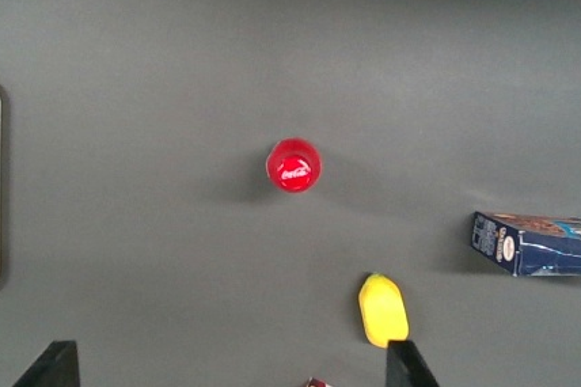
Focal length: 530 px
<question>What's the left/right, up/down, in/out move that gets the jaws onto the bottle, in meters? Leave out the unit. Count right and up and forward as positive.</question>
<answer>0.04, 0.02, 0.33</answer>
